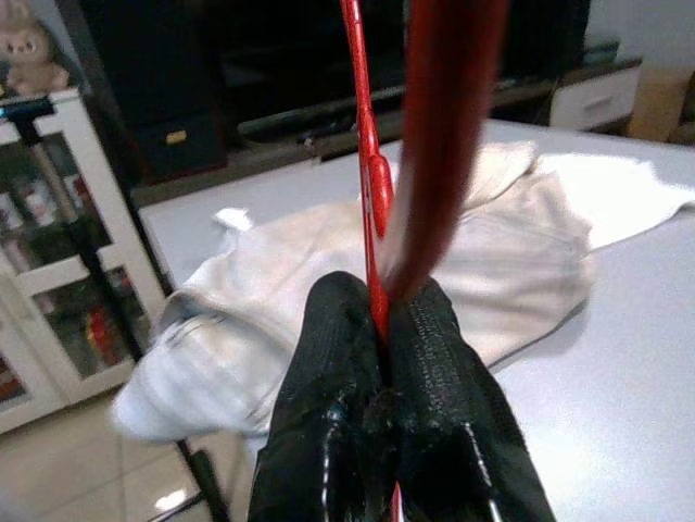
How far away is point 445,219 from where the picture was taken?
0.062 meters

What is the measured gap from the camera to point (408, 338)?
0.221ft

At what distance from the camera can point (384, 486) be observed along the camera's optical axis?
0.062m

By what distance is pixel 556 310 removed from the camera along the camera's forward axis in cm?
30.1

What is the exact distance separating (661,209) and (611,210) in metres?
0.046

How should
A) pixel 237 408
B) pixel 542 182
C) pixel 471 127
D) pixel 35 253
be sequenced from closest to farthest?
pixel 471 127
pixel 237 408
pixel 542 182
pixel 35 253

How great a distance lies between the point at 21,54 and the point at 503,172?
1.299 metres

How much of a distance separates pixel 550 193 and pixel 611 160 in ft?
0.822

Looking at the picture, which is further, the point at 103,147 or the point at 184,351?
the point at 103,147

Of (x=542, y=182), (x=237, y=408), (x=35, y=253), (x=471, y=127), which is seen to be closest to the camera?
(x=471, y=127)

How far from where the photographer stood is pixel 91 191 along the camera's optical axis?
42.90 inches

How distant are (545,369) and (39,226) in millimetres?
1215

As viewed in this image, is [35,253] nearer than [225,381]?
No

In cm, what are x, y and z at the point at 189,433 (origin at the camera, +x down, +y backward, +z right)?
(10.4, -25.6, -9.3)

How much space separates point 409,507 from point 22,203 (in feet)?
4.194

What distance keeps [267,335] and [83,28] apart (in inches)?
45.82

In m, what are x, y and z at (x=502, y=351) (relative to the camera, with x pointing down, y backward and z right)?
(0.063, -0.286, 0.101)

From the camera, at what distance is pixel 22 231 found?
106.6 cm

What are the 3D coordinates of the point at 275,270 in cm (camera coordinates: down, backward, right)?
(0.9, -29.3, -4.9)

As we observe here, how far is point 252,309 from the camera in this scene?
0.262 metres

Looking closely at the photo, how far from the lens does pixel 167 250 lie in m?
0.516

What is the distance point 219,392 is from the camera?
24.7 centimetres

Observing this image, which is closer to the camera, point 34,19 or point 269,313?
point 269,313
